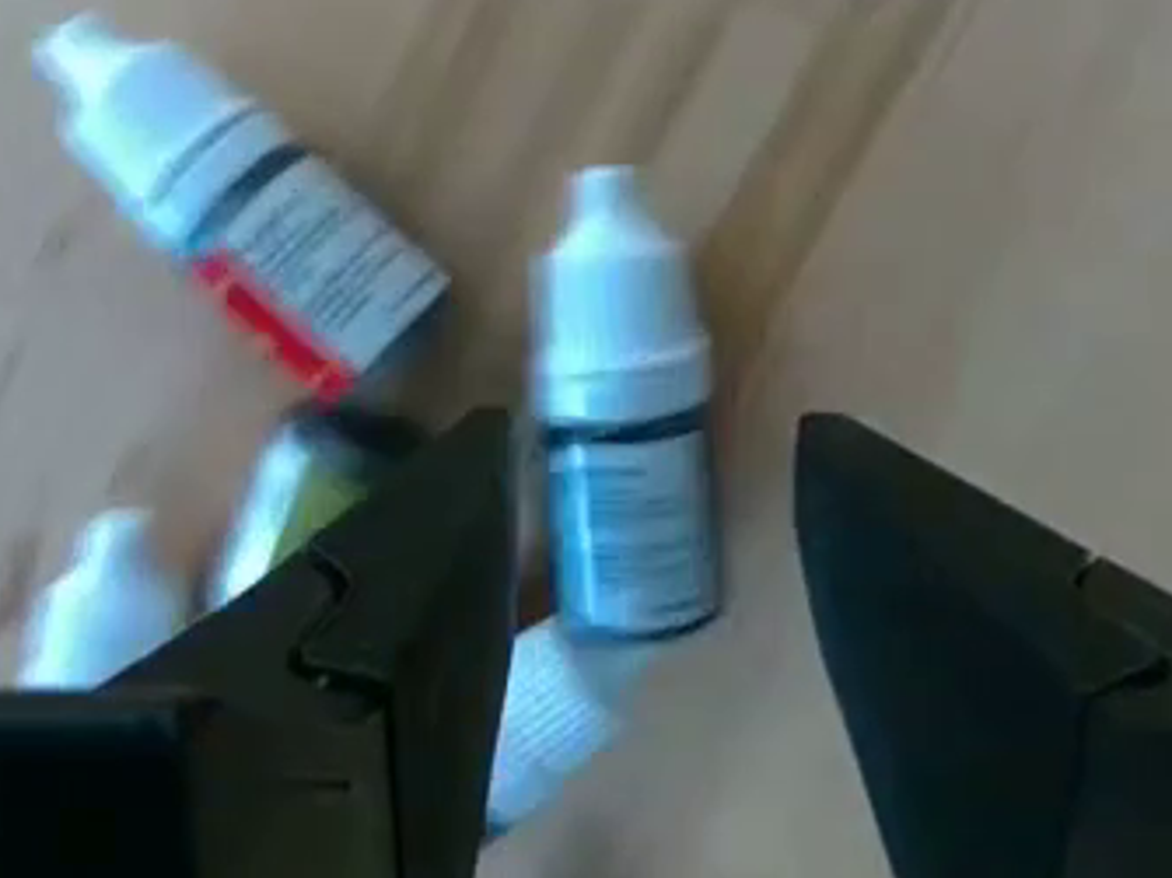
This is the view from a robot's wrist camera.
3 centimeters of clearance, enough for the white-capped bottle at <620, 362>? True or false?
true

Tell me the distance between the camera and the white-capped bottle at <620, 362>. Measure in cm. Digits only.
11.3

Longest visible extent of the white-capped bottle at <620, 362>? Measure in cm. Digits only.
4.9

